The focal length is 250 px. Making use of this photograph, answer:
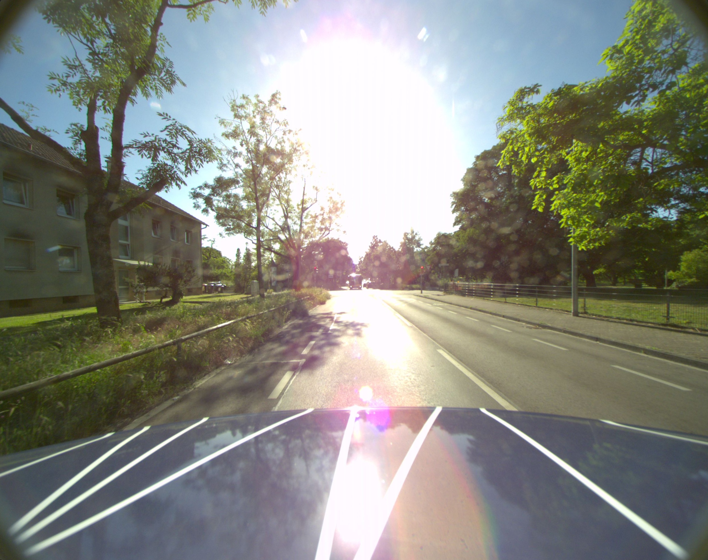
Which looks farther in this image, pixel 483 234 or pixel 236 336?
pixel 483 234

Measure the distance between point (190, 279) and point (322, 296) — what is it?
8643 millimetres

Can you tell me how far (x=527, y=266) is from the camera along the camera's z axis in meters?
17.1

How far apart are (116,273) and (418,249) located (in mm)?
55692

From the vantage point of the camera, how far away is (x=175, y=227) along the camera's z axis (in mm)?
21282

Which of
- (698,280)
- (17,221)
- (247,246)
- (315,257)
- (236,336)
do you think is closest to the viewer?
(236,336)

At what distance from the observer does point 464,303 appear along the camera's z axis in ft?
54.4

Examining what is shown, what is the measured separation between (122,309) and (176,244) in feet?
32.3

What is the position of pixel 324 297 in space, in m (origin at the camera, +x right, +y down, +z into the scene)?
(-2.52, 1.23, 20.52)

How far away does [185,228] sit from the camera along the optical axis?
22331 mm

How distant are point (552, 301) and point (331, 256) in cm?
5057

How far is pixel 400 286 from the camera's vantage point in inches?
2093

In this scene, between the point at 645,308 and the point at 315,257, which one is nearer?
the point at 645,308

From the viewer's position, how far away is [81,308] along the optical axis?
13.3 m

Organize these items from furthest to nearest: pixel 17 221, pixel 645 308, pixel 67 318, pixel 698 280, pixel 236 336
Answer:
1. pixel 698 280
2. pixel 17 221
3. pixel 67 318
4. pixel 645 308
5. pixel 236 336

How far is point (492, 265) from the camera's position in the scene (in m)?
22.3

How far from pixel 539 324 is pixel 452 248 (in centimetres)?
1836

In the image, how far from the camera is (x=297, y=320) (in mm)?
11011

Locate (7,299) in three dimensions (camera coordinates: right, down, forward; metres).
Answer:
(-14.49, 0.69, 10.35)

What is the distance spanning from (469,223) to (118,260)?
30367 millimetres

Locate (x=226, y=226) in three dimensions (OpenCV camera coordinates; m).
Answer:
(-9.25, -4.03, 17.78)

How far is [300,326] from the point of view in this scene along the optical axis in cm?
955

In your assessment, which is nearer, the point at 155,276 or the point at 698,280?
the point at 155,276
